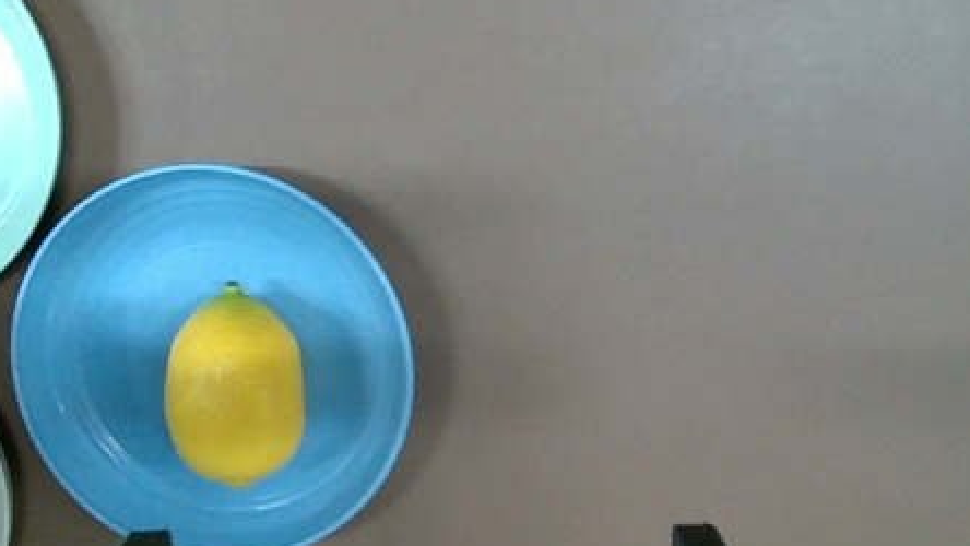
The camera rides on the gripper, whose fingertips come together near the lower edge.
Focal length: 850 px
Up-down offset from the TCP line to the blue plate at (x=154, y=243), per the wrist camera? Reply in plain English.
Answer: In the gripper's own frame, the blue plate at (x=154, y=243)'s up/down displacement from the approach line is 0.025 m up.
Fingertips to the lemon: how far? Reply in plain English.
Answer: The separation between the fingertips and the lemon measures 0.216 m.
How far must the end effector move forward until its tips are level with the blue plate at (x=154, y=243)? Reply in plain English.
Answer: The blue plate at (x=154, y=243) lies ahead of the gripper tips, along the gripper axis, by 0.247 m.
